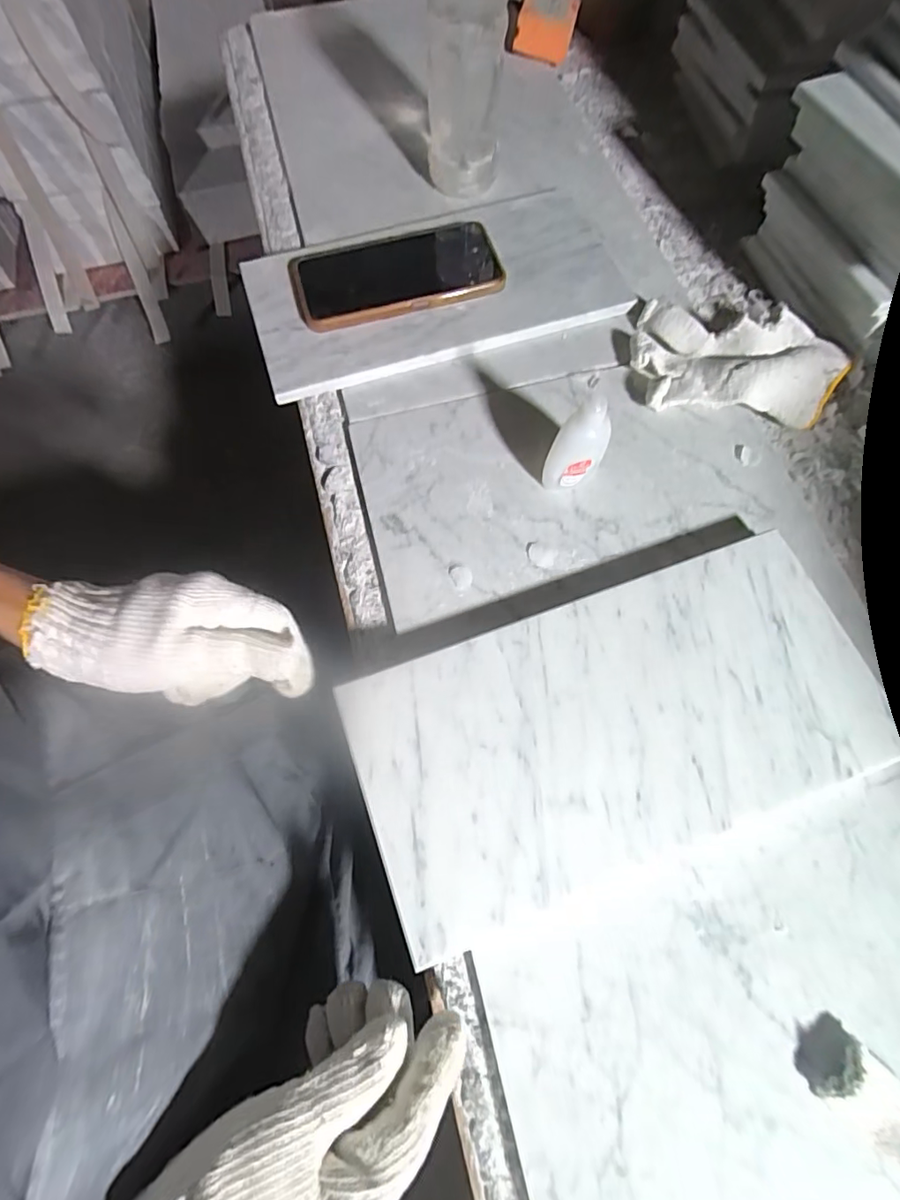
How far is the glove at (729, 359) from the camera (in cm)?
41.0
